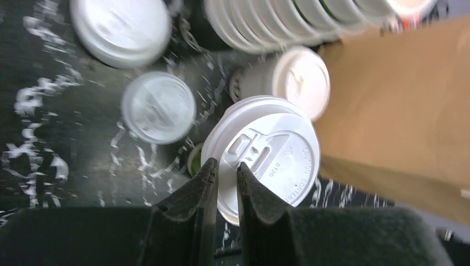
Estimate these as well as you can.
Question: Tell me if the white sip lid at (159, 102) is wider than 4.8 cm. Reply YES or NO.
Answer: YES.

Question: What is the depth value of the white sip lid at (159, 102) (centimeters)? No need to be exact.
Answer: 29

